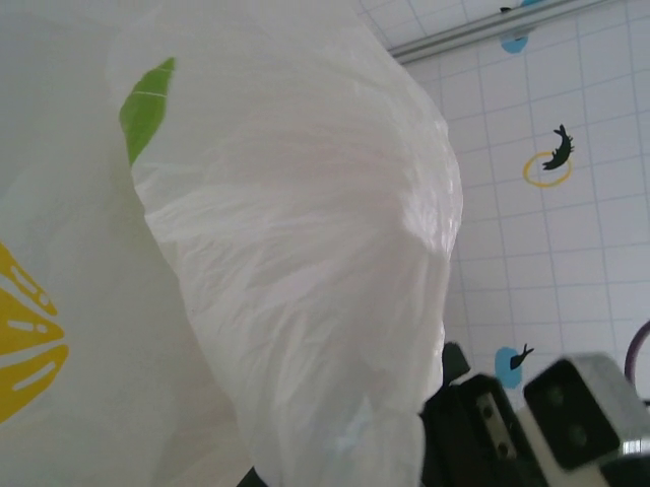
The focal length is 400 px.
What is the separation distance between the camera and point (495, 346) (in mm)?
790

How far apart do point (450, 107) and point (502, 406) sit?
0.721 m

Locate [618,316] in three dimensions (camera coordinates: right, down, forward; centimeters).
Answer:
(53.2, 12.8, 71.2)

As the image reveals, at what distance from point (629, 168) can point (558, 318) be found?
0.963 ft

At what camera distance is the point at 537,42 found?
0.743 meters

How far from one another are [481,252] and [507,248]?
0.155 feet

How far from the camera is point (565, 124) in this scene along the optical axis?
0.731 m

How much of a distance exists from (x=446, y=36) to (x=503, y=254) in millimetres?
448

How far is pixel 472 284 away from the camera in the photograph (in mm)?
801

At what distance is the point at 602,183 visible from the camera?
0.711 metres

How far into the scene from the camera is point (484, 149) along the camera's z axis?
789mm

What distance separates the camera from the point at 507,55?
766 mm

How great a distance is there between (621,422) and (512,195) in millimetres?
680

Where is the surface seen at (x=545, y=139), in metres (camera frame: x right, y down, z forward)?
(0.419, -0.200, 0.745)

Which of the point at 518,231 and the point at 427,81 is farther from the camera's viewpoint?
the point at 427,81

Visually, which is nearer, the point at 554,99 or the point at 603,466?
the point at 603,466

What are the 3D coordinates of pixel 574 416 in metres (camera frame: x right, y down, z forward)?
(0.112, 0.076, 0.176)

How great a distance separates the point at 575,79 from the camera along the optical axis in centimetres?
72.1

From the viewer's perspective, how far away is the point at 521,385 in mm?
777

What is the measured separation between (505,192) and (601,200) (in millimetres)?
162

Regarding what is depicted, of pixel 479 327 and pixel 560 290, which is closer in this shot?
pixel 560 290
